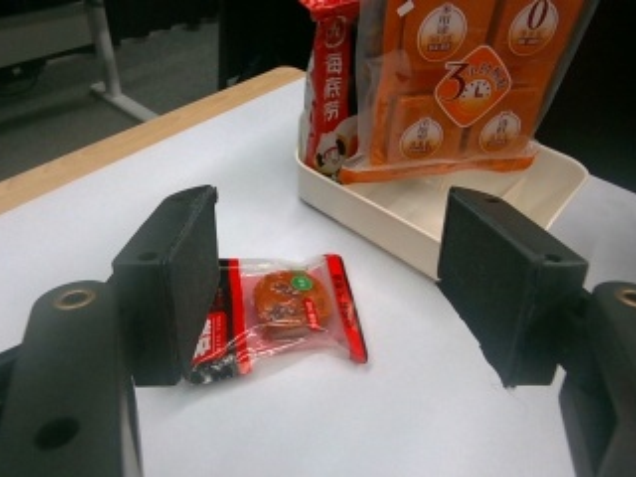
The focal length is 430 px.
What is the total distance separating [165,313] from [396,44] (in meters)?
0.30

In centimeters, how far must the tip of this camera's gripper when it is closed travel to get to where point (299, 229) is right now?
30.9

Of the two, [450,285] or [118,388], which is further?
[450,285]

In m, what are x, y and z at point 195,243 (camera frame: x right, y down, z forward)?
(-0.025, 0.001, 0.087)

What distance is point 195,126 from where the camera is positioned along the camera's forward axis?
53.0 centimetres

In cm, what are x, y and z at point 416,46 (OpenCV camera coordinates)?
(7.2, -14.0, 31.6)

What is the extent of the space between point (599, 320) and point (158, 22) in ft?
8.70

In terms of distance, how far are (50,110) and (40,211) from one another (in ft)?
5.42

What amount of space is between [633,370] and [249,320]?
0.27m

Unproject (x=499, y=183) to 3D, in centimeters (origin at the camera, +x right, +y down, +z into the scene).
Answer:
(18.1, -5.5, 43.5)

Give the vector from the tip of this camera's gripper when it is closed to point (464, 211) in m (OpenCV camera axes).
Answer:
(0.032, -0.002, -0.009)

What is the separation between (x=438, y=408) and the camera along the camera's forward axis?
301 millimetres

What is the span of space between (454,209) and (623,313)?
4.2cm

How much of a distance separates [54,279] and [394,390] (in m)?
0.28

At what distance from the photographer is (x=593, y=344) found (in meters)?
0.07

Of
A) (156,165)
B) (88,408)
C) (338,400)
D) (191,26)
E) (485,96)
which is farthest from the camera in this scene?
(191,26)

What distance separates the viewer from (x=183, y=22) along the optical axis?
2.39 meters

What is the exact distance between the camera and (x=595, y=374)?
0.07 meters

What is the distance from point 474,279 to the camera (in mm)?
95

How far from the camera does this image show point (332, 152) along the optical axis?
40.3cm

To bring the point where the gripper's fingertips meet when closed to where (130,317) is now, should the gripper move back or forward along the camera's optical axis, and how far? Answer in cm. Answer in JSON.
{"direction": "back", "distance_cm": 3.4}

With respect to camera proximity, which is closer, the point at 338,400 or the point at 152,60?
the point at 338,400

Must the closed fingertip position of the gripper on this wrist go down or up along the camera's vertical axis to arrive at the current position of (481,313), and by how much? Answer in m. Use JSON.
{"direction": "down", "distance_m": 0.020}

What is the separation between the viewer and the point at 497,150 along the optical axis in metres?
0.38

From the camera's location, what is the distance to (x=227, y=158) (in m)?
0.49

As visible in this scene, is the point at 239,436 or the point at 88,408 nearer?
the point at 88,408

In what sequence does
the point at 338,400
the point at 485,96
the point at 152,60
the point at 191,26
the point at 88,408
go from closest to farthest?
1. the point at 88,408
2. the point at 338,400
3. the point at 485,96
4. the point at 152,60
5. the point at 191,26
